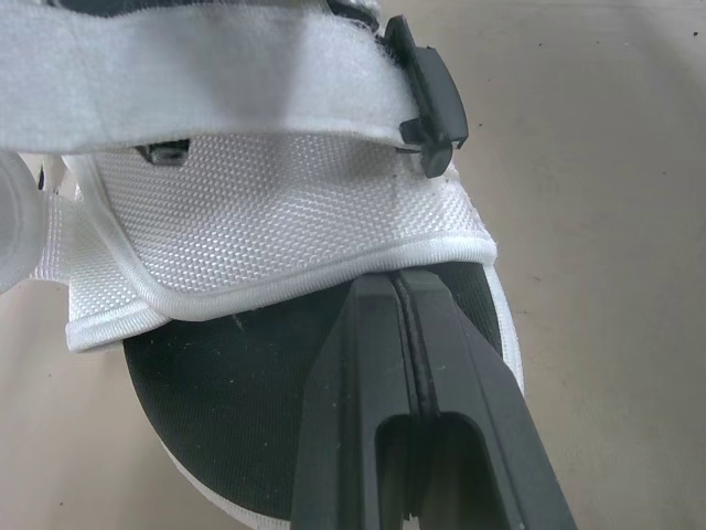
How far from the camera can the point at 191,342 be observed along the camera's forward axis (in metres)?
0.116

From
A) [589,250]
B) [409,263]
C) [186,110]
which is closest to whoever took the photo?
[186,110]

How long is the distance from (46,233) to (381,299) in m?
0.099

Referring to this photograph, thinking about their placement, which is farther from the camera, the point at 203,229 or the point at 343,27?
the point at 203,229

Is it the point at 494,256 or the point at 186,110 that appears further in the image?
the point at 494,256

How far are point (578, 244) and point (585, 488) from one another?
0.197 ft

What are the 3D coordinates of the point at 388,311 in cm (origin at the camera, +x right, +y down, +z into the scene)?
(0.6, 0.8, 7.2)

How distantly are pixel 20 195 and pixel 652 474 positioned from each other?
161mm

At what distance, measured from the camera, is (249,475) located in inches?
3.84

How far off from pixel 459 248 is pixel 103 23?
2.88 inches

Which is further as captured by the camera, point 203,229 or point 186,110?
point 203,229

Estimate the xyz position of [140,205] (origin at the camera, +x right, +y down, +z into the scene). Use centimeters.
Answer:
(-5.5, -1.5, 11.0)

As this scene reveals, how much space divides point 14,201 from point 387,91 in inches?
3.80

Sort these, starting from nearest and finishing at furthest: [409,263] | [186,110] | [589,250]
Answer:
[186,110]
[409,263]
[589,250]

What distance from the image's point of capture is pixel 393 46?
0.089 meters

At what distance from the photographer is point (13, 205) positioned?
0.107 metres

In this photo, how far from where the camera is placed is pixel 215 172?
10.3cm

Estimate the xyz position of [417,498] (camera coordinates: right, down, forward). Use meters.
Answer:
(0.009, 0.035, 0.064)

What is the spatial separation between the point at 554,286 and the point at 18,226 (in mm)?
139

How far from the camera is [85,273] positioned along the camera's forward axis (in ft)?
0.378

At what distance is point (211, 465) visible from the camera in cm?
10.1

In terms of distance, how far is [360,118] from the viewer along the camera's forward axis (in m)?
0.080

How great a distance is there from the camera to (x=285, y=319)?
4.36 inches
